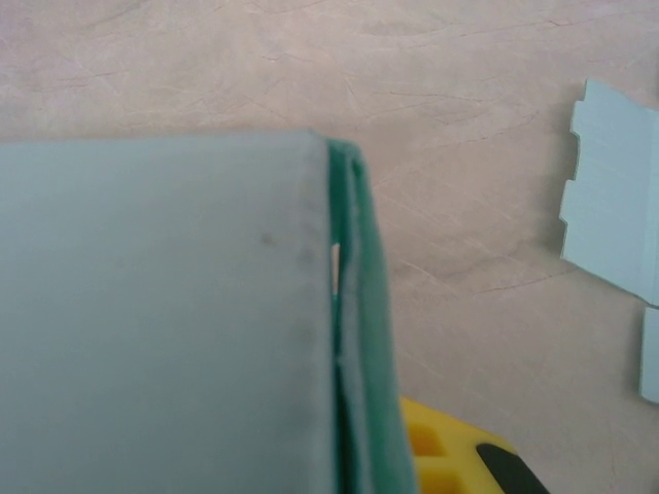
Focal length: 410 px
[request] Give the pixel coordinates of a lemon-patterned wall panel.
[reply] not visible
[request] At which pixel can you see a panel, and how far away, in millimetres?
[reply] (154,309), 134 millimetres
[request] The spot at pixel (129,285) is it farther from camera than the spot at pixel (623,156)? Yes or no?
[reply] no
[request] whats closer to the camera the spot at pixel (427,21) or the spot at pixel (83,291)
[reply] spot at pixel (83,291)
